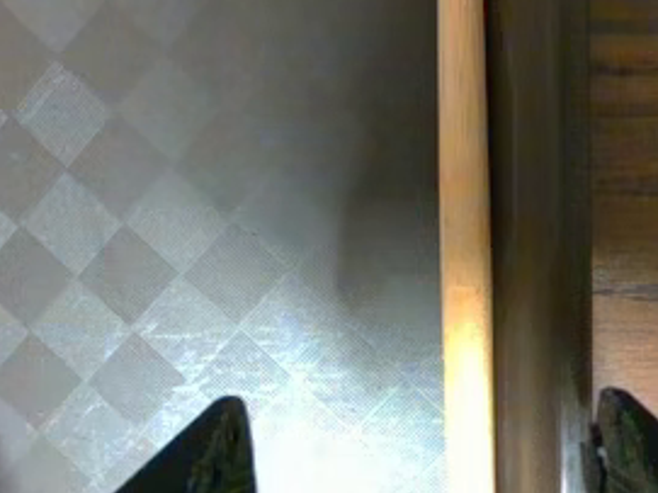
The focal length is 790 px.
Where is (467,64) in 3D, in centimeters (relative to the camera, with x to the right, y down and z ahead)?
(2.0, -2.7, 11.2)

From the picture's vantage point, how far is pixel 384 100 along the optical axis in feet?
0.394

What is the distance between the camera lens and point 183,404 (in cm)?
13.7

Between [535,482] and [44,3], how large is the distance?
0.351 feet

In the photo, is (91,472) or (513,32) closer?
(513,32)

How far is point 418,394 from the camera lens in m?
0.128

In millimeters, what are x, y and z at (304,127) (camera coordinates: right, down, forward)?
(-3, -19, 123)

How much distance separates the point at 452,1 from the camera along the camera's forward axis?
0.364 ft

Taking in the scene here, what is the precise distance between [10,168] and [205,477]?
0.075 meters

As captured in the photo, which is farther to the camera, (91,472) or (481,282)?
(91,472)

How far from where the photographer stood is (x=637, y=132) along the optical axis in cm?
11.5

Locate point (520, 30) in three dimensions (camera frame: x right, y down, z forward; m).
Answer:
(0.028, -0.032, 0.112)

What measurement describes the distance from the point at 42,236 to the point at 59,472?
0.134 feet

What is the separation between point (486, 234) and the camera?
118mm

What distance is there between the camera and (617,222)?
0.119 m

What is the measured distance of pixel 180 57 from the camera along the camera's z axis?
4.89 inches

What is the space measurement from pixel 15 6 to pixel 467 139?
75 mm

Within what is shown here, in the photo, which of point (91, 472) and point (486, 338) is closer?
point (486, 338)

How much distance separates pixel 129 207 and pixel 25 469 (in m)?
0.050

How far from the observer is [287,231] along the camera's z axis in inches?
4.99

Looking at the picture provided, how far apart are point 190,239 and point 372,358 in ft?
0.115
